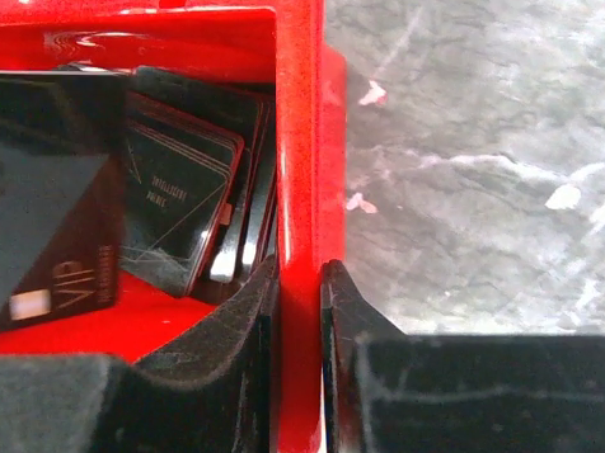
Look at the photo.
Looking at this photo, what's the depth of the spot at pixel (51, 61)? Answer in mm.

around 170 mm

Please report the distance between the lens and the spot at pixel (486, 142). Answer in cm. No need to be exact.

around 18 cm

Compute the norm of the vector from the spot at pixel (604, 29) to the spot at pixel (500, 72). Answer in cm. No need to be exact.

around 4 cm

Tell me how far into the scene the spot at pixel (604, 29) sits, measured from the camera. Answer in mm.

around 157 mm

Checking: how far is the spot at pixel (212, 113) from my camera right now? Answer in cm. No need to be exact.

around 18 cm

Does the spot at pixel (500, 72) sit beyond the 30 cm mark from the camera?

nope

